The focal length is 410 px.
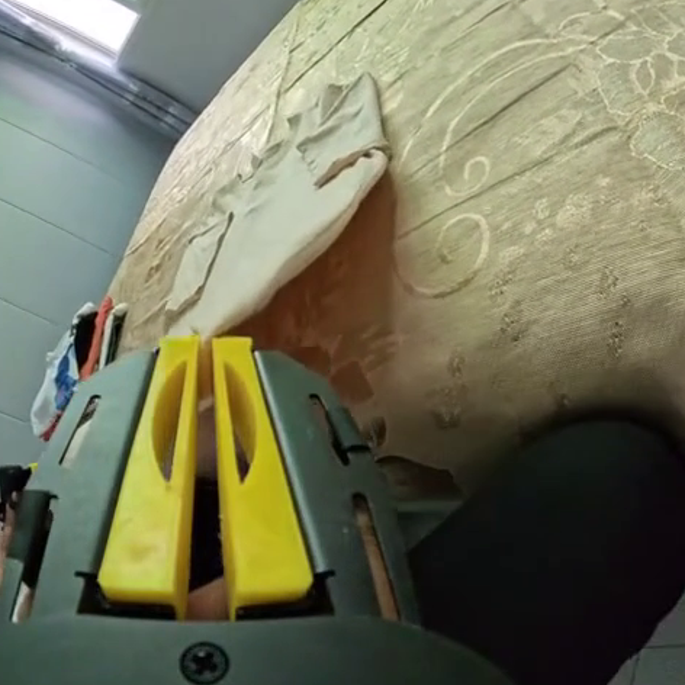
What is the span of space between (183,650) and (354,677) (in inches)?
0.93

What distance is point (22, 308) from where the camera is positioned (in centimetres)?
182.5

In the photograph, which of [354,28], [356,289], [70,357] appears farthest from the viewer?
[70,357]

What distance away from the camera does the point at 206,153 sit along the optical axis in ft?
4.577

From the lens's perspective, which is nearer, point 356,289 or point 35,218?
point 356,289

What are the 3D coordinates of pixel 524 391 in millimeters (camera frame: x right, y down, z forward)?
(140, 34, 302)

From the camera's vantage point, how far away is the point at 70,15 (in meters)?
1.948

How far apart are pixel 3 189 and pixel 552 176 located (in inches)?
110.53

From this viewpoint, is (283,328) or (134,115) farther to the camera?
(134,115)

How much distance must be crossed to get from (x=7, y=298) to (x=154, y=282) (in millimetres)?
1450

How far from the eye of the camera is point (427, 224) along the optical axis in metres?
0.434

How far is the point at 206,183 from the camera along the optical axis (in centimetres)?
119.1

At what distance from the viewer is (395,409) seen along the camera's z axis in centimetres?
36.7

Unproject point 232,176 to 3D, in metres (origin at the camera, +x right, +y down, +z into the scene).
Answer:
(-0.276, -0.454, 1.021)

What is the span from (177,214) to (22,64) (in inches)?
97.61

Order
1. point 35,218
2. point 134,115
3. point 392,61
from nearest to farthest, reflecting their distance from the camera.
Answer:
1. point 392,61
2. point 35,218
3. point 134,115

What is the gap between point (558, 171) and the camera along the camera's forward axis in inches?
13.27

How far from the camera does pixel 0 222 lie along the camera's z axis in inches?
70.11

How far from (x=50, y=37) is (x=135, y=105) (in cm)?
85.9

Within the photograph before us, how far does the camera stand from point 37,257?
6.376 ft

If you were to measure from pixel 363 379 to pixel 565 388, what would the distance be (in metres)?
0.186

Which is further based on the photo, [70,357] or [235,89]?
[235,89]

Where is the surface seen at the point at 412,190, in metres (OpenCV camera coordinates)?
(0.091, -0.180, 0.479)
